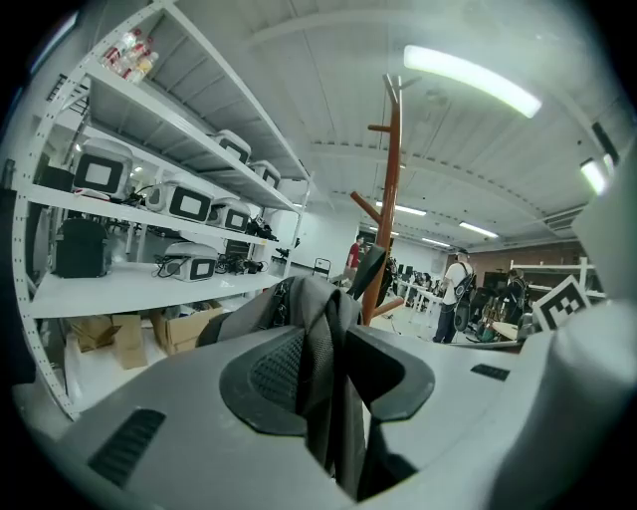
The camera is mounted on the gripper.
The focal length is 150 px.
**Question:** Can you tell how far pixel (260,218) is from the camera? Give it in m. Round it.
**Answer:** It's about 1.43 meters away.

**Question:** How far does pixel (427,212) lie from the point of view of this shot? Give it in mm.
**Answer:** Maybe 3469 millimeters.

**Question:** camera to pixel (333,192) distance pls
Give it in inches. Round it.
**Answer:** That's 163 inches.

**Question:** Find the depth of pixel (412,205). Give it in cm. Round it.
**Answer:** It's roughly 348 centimeters from the lens.

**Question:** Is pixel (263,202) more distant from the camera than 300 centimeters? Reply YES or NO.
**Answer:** NO

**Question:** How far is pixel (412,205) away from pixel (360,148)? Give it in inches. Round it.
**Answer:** Straight line: 91 inches.

